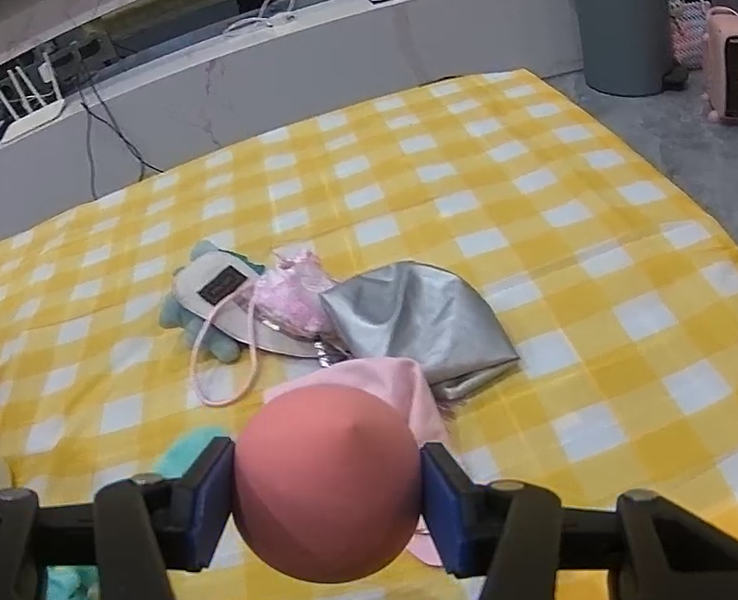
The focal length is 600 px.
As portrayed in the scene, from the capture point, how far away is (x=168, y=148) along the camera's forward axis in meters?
1.467

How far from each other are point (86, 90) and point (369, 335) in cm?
151.7

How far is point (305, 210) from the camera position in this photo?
0.480 metres

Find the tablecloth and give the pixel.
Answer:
(628,283)

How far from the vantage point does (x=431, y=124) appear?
54.2cm

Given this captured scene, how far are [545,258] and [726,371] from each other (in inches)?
5.22

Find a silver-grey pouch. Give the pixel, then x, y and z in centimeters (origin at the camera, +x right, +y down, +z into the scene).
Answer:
(414,332), at (2.2, 1.6, 30.2)

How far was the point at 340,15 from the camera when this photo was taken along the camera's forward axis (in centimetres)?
137.0

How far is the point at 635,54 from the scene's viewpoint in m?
1.300

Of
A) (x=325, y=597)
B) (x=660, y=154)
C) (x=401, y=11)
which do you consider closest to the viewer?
(x=325, y=597)

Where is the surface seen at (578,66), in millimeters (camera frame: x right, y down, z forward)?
(568, -621, 1504)

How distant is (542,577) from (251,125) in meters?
1.516

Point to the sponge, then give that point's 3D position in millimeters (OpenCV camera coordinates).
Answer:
[328, 480], at (-8, 34, 114)

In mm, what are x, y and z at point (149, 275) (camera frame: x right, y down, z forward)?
(-173, -20, 466)

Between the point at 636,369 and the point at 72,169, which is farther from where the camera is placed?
the point at 72,169

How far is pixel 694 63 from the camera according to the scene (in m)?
1.365

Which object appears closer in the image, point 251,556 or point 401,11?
point 251,556

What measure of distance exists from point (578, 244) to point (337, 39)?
1.195m

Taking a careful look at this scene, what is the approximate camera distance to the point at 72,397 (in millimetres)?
372

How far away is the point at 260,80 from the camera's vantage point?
4.632 ft
